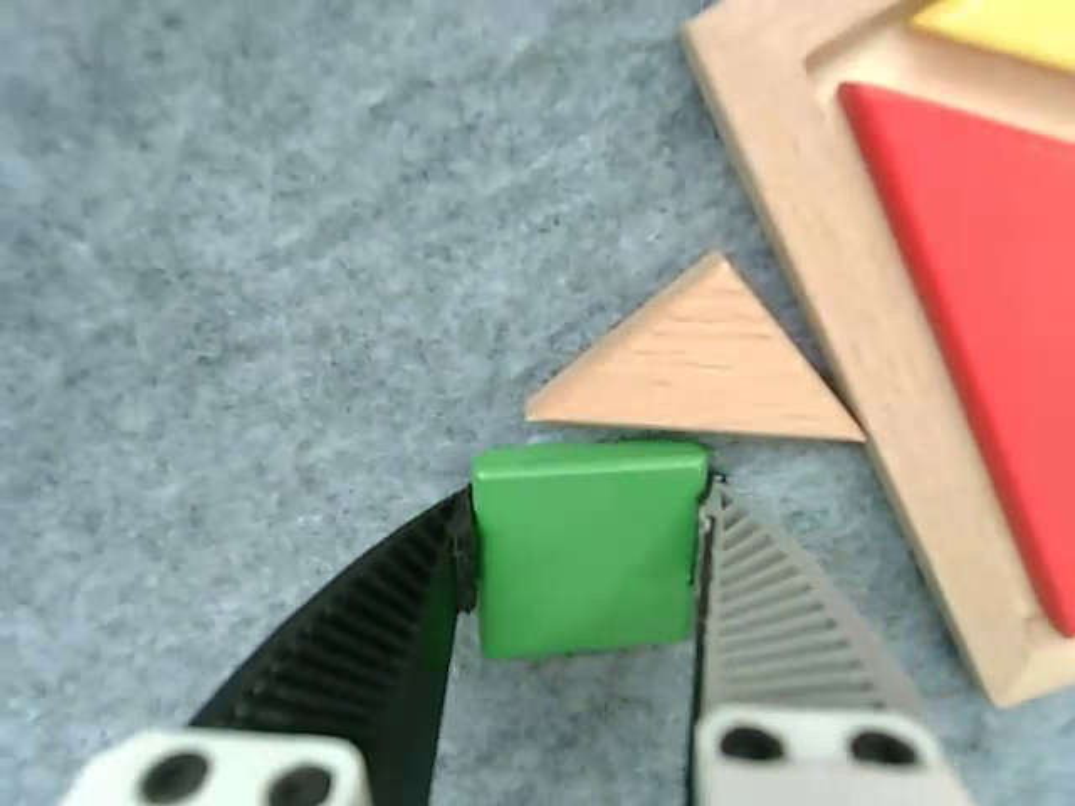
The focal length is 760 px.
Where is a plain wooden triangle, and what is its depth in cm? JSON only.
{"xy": [696, 361], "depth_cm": 10.2}
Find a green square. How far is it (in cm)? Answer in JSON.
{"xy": [588, 548], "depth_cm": 11.7}
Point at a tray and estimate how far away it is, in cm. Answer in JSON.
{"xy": [807, 219], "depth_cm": 9.4}
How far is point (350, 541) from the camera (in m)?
0.126
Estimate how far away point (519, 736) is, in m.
0.145
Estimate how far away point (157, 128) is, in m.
0.099
